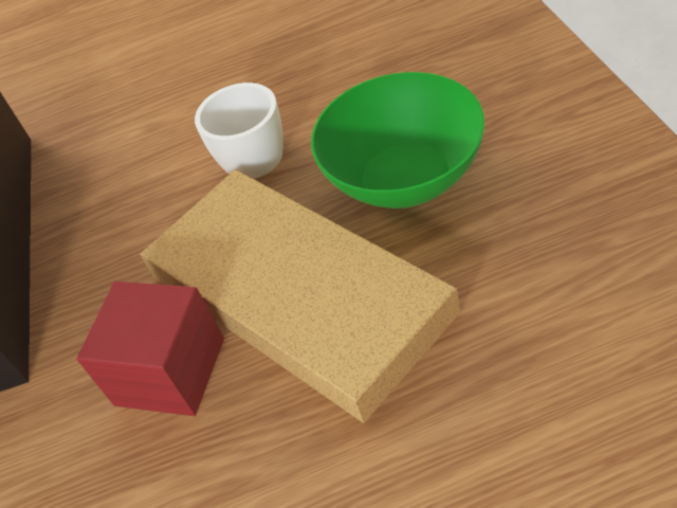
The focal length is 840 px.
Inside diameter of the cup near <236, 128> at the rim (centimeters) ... 4.5
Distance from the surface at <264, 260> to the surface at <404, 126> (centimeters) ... 12.6
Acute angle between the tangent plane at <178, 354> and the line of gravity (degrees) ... 0
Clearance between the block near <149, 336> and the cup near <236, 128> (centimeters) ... 11.1
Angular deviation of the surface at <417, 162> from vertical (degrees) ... 90
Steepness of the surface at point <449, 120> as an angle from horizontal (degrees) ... 55
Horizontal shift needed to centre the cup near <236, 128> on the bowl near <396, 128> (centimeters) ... 10.4
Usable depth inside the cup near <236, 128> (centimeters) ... 3.5
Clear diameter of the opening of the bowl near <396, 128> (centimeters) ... 9.3
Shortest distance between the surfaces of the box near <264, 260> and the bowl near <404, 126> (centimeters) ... 1.7
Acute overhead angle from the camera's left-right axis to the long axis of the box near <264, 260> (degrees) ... 42
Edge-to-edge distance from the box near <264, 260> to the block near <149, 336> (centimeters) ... 0.5
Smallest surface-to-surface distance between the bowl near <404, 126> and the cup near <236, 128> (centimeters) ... 3.1
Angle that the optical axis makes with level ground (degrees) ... 49
